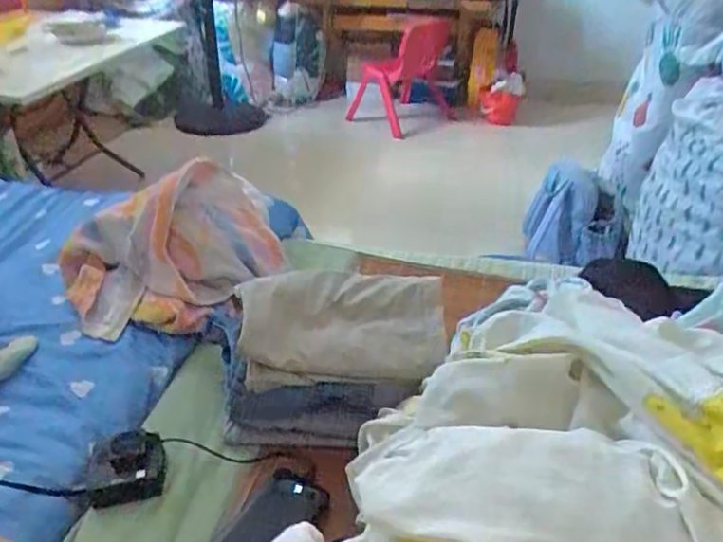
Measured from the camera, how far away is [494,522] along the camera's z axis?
0.380 m

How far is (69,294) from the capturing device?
0.957m

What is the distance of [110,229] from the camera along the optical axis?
0.986 meters

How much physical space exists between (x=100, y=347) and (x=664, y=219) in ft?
4.652

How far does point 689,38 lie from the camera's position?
79.54 inches

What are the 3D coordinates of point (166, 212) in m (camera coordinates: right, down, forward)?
(-0.300, -0.090, 0.961)

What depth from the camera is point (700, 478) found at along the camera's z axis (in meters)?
0.444

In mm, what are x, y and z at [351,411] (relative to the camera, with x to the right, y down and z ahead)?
(-12, 172, 763)

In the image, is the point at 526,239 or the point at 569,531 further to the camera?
the point at 526,239

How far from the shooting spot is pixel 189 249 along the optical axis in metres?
0.969

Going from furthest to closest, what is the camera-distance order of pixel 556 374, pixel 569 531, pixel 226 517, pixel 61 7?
pixel 61 7 > pixel 226 517 > pixel 556 374 > pixel 569 531

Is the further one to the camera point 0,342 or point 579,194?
point 579,194

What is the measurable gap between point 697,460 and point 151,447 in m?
0.577

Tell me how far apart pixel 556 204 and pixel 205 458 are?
1.496m

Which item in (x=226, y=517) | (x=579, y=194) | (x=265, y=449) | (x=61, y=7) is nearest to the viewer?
(x=226, y=517)

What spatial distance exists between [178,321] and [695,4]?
1803 millimetres

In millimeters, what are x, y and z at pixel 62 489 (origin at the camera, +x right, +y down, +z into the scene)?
(-340, 248, 709)

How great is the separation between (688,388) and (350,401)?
0.381 m

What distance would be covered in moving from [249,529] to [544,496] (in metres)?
0.394

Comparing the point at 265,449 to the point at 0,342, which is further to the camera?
the point at 0,342

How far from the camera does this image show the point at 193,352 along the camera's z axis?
2.944 ft

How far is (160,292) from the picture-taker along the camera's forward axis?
954 mm

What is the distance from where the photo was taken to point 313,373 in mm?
721
